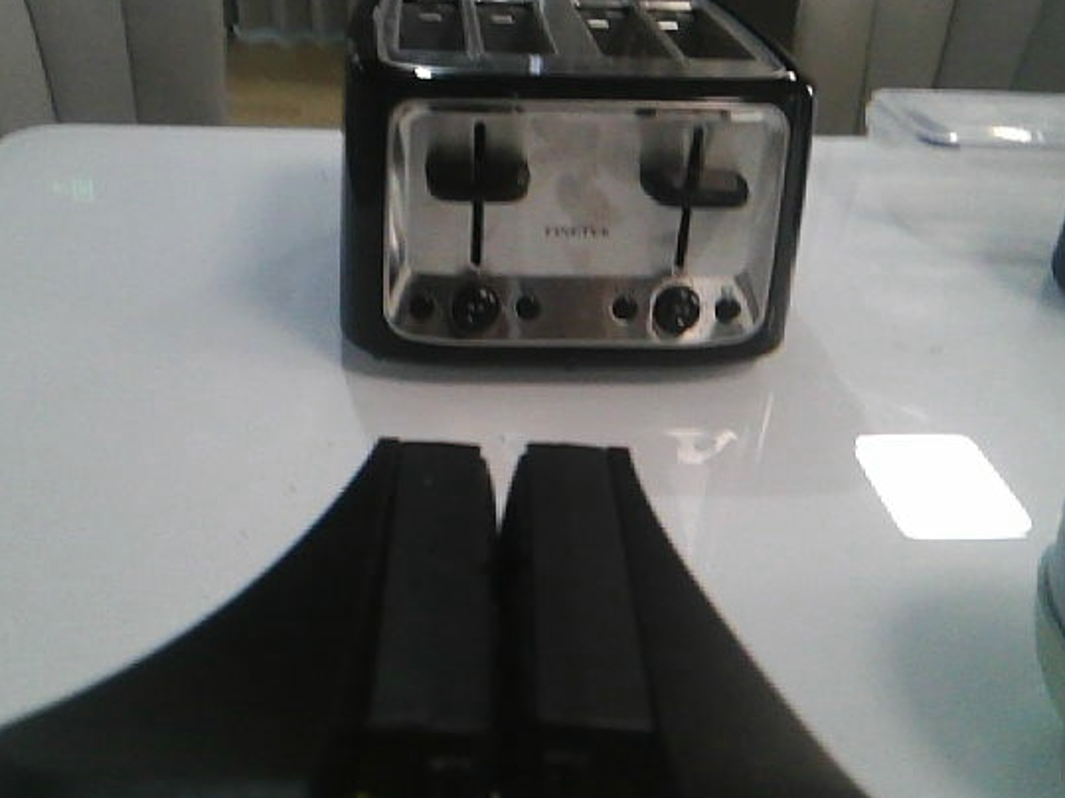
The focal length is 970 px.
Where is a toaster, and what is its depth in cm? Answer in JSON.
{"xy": [573, 159], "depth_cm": 50.5}
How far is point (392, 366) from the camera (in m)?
0.566
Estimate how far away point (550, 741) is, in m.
0.071
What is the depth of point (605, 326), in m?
0.543
